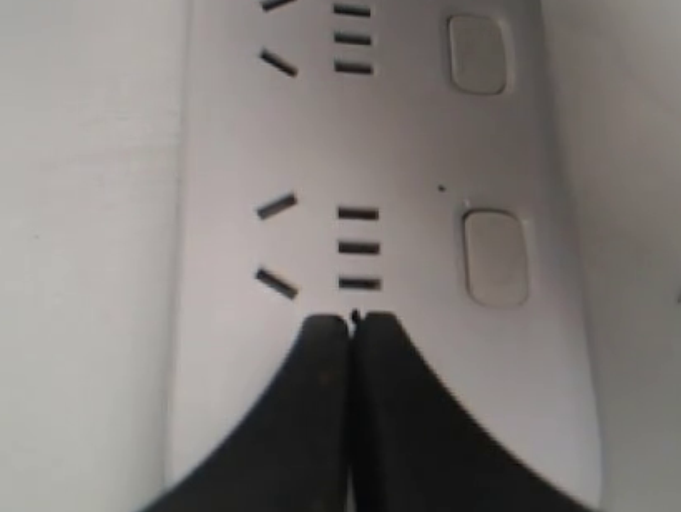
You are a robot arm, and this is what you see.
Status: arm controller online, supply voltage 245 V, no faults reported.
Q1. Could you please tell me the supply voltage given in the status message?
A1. The supply voltage is 245 V.

Q2. Tell me if point <220, 133> is farther away than point <600, 373>. (yes/no)
A2. no

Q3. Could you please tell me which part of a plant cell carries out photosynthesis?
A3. The chloroplast

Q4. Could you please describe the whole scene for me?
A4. A pale grey panel with groups of dark slots and rounded rectangular buttons lies on a whitish surface. The dark fingers of a gripper reach in from the bottom edge, close to one group of slots. The picture is slightly blurry.

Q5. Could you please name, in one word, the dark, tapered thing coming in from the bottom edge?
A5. Gripper

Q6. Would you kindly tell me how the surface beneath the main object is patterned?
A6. It looks mostly plain, with a few faint marks and small dark specks.

